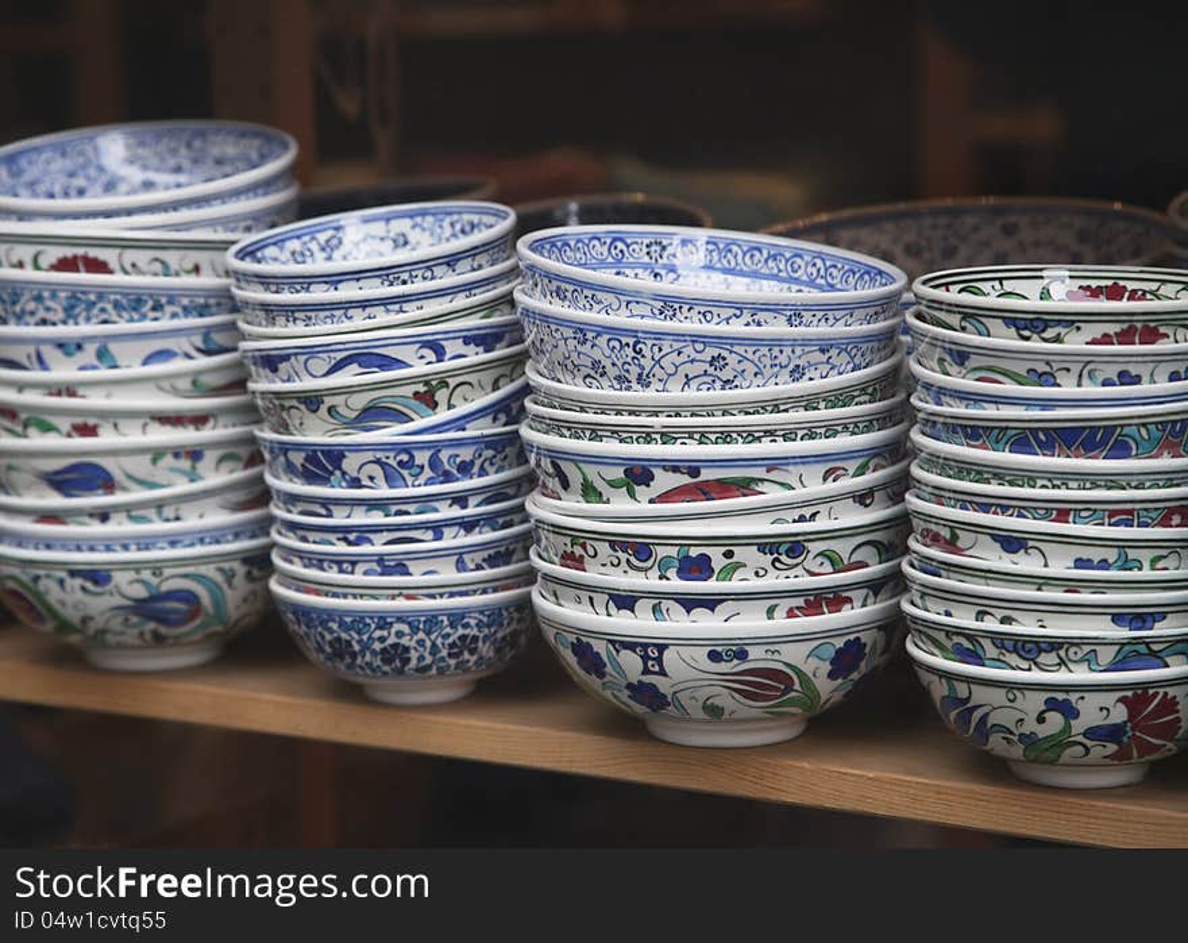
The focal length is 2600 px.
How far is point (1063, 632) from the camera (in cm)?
100.5
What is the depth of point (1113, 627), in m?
1.006
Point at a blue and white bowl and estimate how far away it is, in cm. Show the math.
Position in the image: (708, 278)
Endpoints: (521, 262), (902, 292)
Size in the image = √((902 − 521)² + (292 − 262)²) = 382 px
Real size ≈ 16.8 cm
Distance from the camera = focal length × real size / size in the image = 2600 × 16.8 / 382 = 114.3 cm
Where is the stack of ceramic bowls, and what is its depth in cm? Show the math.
Position in the image: (714, 472)
Endpoints: (682, 228), (747, 743)
Size in the image = √((747 − 682)² + (743 − 228)²) = 519 px
Real size ≈ 21.3 cm
Distance from the camera = focal length × real size / size in the image = 2600 × 21.3 / 519 = 106.7 cm
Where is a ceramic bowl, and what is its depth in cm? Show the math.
Position in the image: (990, 231)
Endpoints: (768, 231), (1165, 231)
Size in the image = 1165 − 768 = 397 px
Real size ≈ 20.4 cm
Distance from the camera = focal length × real size / size in the image = 2600 × 20.4 / 397 = 133.6 cm
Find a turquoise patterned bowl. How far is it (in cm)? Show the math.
Position in the image: (721, 669)
Endpoints: (562, 664), (878, 669)
Size in the image = √((878 − 562)² + (669 − 664)²) = 316 px
Real size ≈ 13.1 cm
Distance from the camera = focal length × real size / size in the image = 2600 × 13.1 / 316 = 107.8 cm
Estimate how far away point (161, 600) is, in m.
1.233
